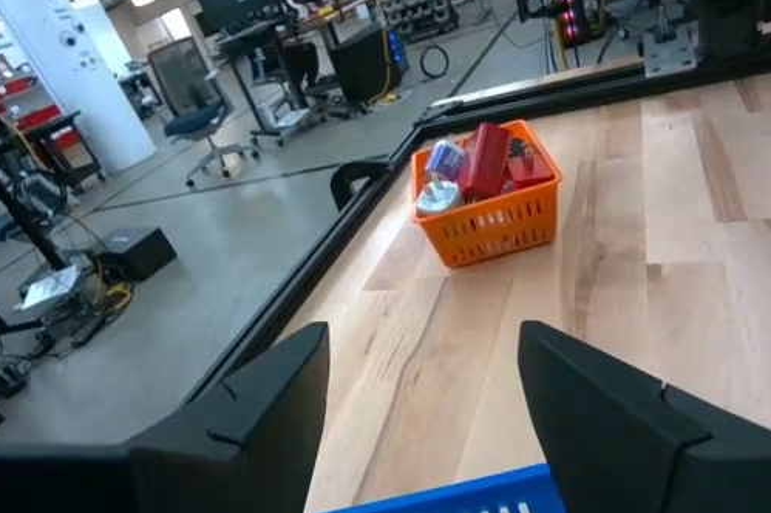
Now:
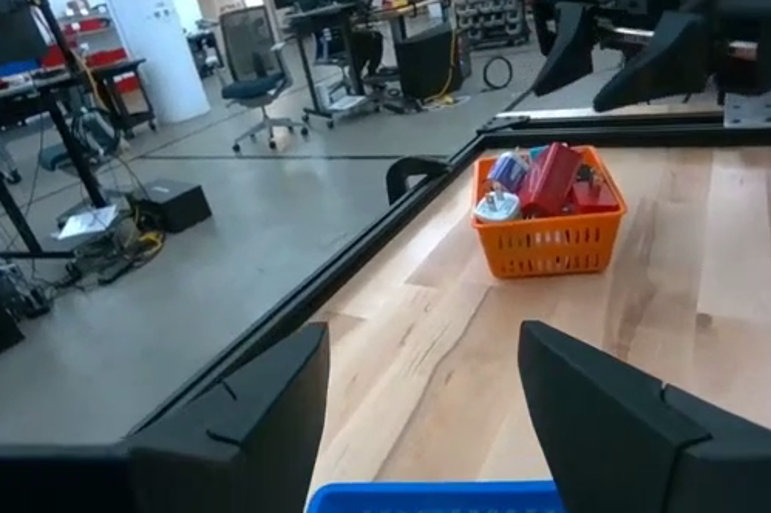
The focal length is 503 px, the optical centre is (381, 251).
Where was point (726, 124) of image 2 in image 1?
[648, 74]
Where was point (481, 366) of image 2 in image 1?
[447, 360]
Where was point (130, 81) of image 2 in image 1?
[69, 135]
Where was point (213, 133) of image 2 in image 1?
[164, 173]
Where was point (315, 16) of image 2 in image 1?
[244, 37]
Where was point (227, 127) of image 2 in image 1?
[177, 164]
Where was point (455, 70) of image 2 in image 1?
[392, 66]
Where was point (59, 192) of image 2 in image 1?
[14, 262]
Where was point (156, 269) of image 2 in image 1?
[130, 320]
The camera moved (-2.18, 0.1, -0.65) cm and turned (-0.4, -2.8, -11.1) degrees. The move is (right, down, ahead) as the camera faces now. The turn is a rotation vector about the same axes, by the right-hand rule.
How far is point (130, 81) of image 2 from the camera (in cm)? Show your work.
Match in image 1: (69, 135)
Lens distortion: small
Corrected for the turn = (69, 135) rotated by (0.4, 2.8, 11.1) degrees = (129, 80)
Disparity in x = 129 - 130 = -1 px, too small to triangulate
Depth by eye ≈ 537.6 cm
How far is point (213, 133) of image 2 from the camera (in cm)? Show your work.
Match in image 1: (164, 173)
Lens distortion: small
Corrected for the turn = (164, 173) rotated by (0.4, 2.8, 11.1) degrees = (211, 134)
Disparity in x = 211 - 213 = -2 px, too small to triangulate
Depth by eye ≈ 503.1 cm
